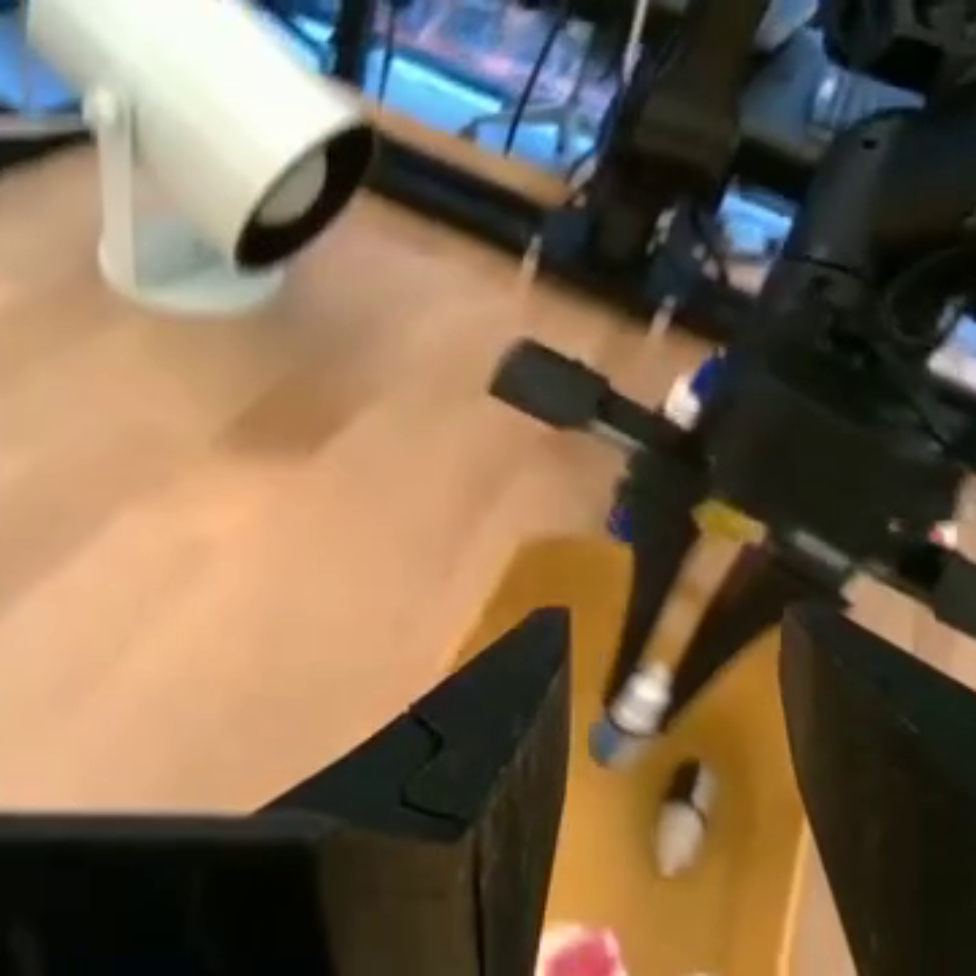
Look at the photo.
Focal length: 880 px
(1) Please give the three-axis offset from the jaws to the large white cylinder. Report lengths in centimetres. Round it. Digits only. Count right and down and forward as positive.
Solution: [-17, -8, +36]
